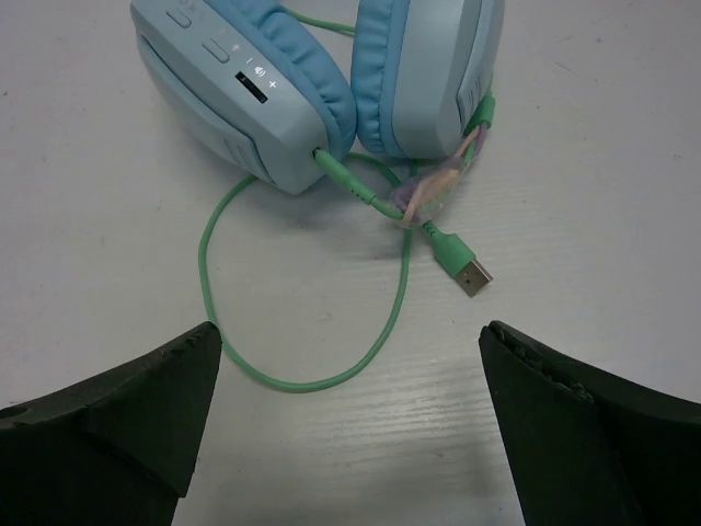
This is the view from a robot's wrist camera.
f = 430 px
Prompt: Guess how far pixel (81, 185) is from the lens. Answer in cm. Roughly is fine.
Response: 25 centimeters

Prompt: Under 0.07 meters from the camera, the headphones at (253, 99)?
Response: no

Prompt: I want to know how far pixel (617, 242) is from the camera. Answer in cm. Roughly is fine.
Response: 20 centimeters

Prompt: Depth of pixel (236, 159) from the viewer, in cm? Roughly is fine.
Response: 19 centimeters

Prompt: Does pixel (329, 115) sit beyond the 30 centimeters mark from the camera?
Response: no

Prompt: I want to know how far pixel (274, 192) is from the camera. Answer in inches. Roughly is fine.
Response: 9 inches

